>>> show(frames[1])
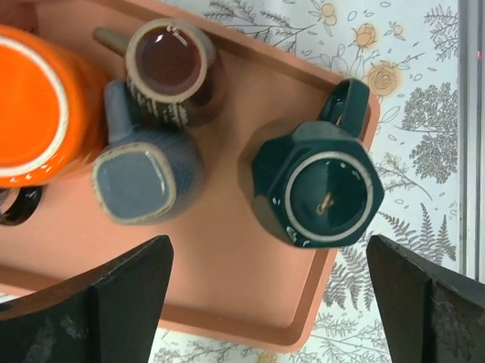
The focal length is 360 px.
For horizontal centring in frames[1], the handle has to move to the left.
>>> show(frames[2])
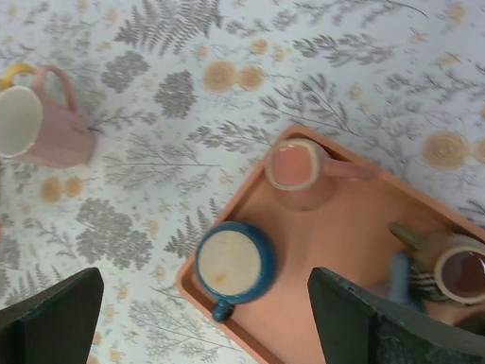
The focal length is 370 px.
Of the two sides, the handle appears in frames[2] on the left.
